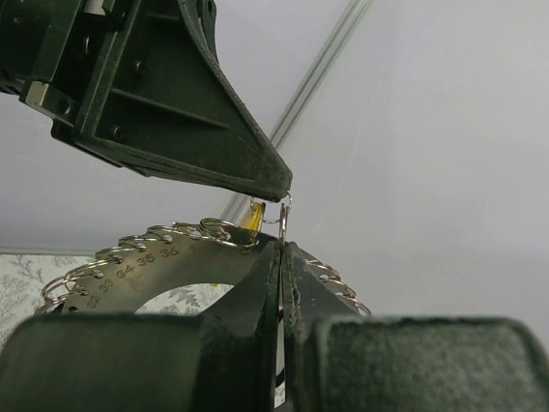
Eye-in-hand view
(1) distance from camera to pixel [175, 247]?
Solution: 0.162 m.
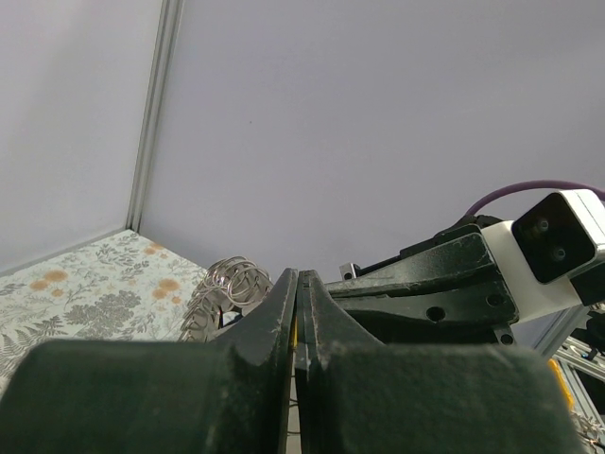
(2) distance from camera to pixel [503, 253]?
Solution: 0.209 m.
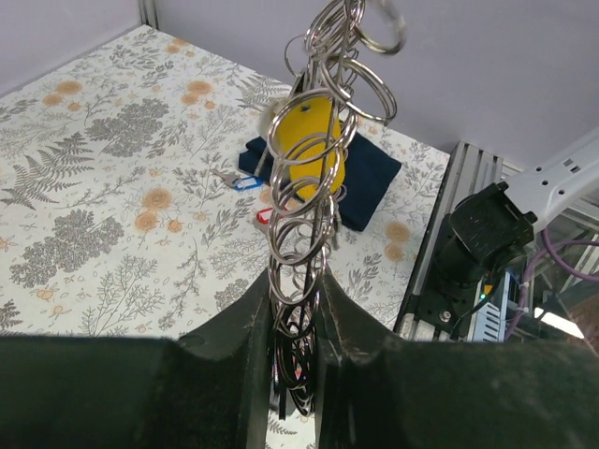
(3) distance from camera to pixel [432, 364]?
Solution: 0.032 m.
